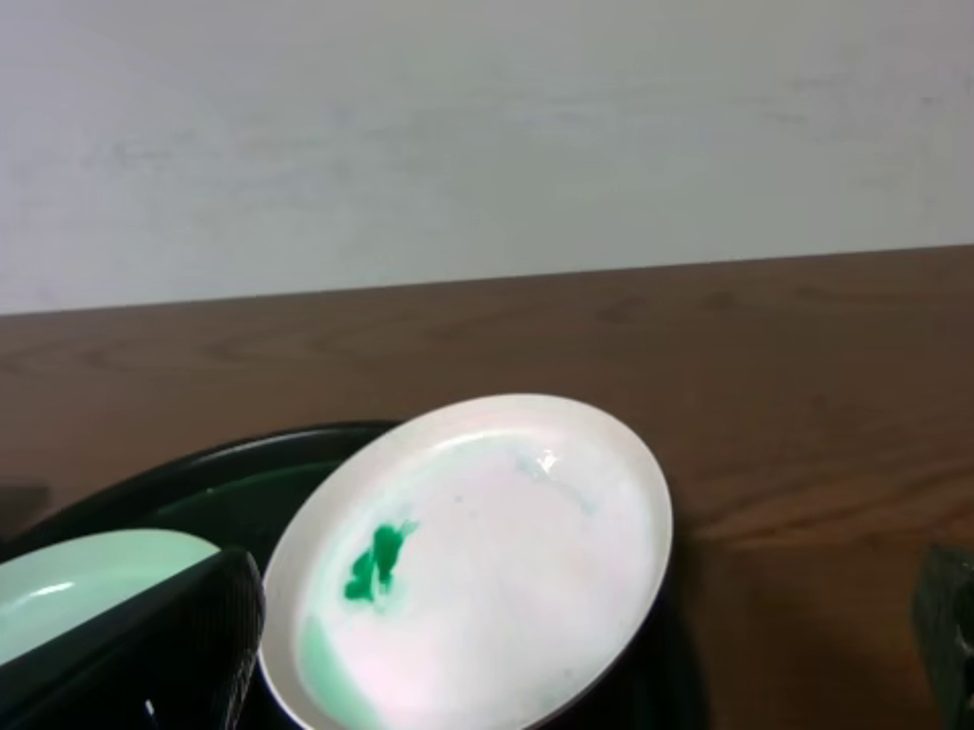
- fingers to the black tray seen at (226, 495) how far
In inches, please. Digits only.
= 13.6
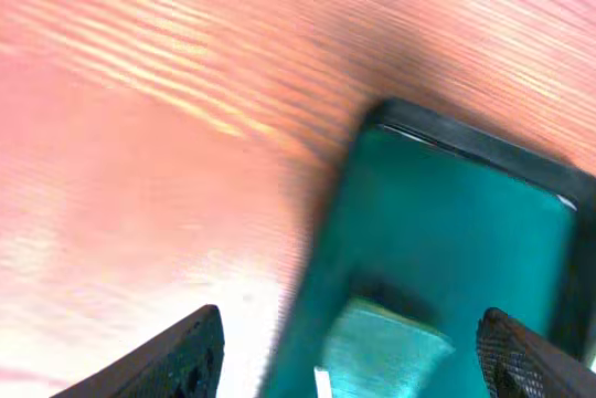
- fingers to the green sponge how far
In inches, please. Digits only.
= 5.3
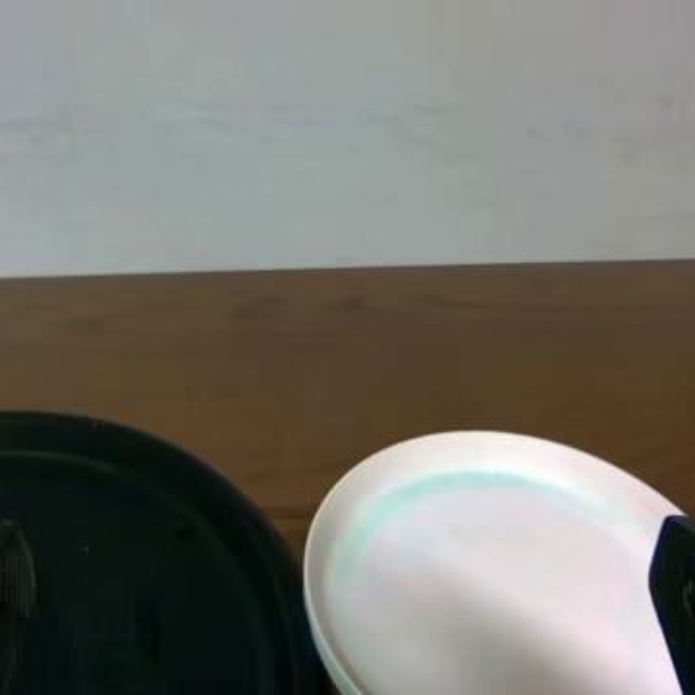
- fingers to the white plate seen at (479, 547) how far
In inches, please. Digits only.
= 9.6
